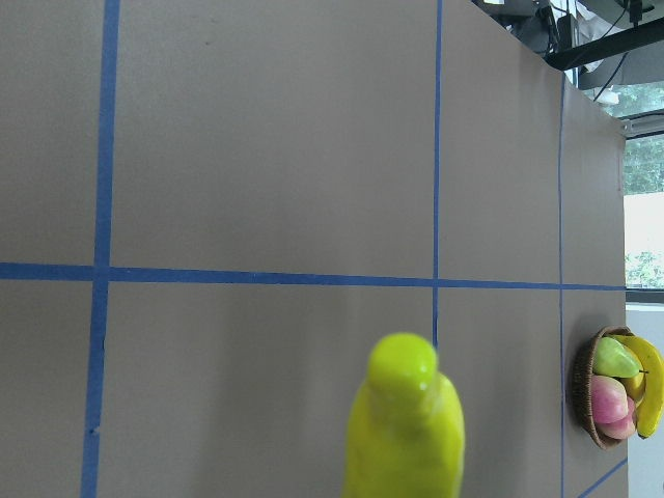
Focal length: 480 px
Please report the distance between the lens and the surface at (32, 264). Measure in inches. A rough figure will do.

12 in.

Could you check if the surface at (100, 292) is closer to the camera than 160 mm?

No.

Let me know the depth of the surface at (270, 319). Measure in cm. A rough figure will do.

42 cm.

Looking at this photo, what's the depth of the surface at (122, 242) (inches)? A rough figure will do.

13 in.

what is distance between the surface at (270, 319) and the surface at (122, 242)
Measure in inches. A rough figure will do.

6 in.

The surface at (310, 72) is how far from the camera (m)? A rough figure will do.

0.46 m.

